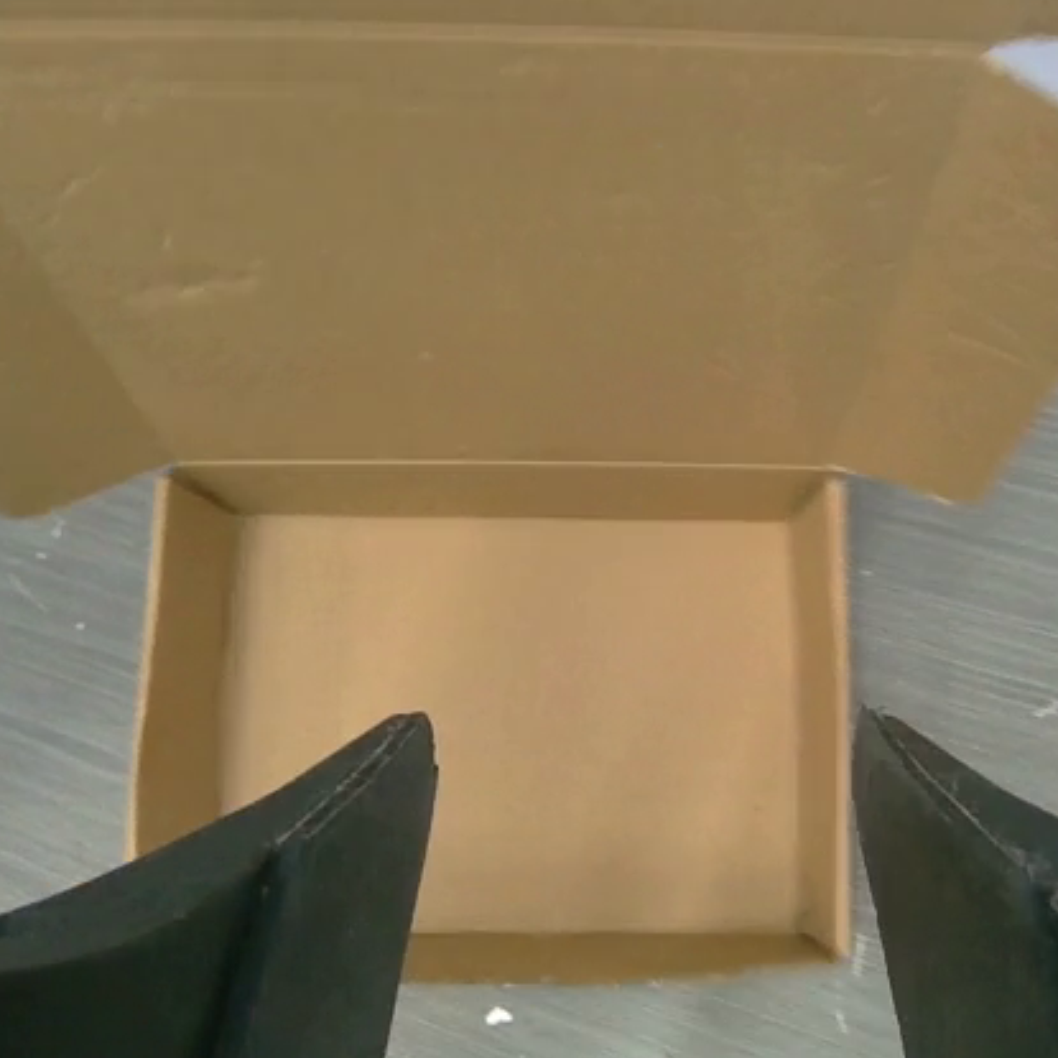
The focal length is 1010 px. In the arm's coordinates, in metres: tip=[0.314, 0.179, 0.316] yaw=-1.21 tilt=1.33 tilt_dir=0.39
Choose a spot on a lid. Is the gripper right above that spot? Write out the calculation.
Lid: at (615, 225)
Spot straight below the gripper: (731, 951)
Error right in the picture ≈ -0.012 m
Error up in the picture ≈ 0.152 m
Picture right, in the arm's axes = (cos(yaw), sin(yaw)) = (cos(-1.21), sin(-1.21)) = (0.353, -0.936)
Picture up, in the arm's axes = (-sin(yaw), cos(yaw)) = (0.936, 0.353)
Move = error right × picture right + error up × picture up = -0.012 × (0.353, -0.936) + 0.152 × (0.936, 0.353) = (0.138, 0.065) m
New position = tip + move = (0.314, 0.179) + (0.138, 0.065) = (0.452, 0.244) m
Length of the move = √(0.138² + 0.065²) = 0.153 m
Lined up (within 0.02 m)? 0.153 ≥ 0.02, so no
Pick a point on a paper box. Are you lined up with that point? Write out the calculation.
Paper box: at (513, 309)
Spot straight below the gripper: (731, 951)
Error right in the picture ≈ -0.047 m
Error up in the picture ≈ 0.157 m
Picture right, in the arm's axes = (cos(yaw), sin(yaw)) = (cos(-1.21), sin(-1.21)) = (0.353, -0.936)
Picture up, in the arm's axes = (-sin(yaw), cos(yaw)) = (0.936, 0.353)
Move = error right × picture right + error up × picture up = -0.047 × (0.353, -0.936) + 0.157 × (0.936, 0.353) = (0.130, 0.099) m
New position = tip + move = (0.314, 0.179) + (0.130, 0.099) = (0.444, 0.278) m
Length of the move = √(0.130² + 0.099²) = 0.163 m
Lined up (within 0.02 m)? 0.163 ≥ 0.02, so no
